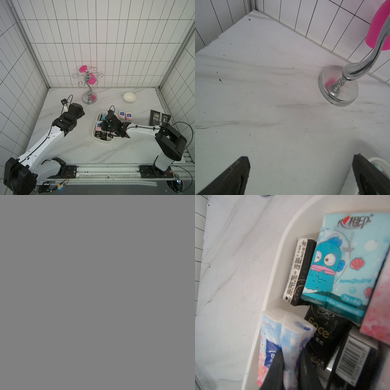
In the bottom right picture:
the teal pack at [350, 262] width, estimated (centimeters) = 5.0
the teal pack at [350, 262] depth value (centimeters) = 8.0
